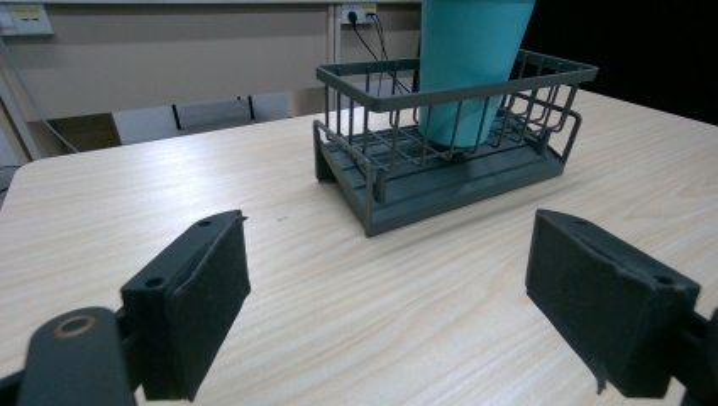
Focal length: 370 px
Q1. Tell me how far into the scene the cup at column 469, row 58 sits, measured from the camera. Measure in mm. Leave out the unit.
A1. 258

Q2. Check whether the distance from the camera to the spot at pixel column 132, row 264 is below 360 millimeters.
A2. Yes.

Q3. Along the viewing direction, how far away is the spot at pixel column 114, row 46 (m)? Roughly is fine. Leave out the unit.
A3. 1.30

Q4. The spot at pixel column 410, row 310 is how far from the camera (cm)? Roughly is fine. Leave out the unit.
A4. 22

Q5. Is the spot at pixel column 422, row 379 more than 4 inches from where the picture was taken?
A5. Yes.

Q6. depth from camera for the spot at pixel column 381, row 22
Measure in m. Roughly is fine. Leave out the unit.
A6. 1.72

